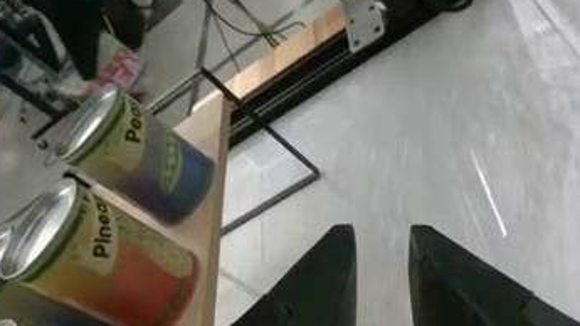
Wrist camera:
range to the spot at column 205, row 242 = 39 centimetres
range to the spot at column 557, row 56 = 47 centimetres
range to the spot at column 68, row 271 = 32 centimetres
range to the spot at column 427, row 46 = 60 centimetres
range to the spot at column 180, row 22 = 404 centimetres
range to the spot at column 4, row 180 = 461 centimetres
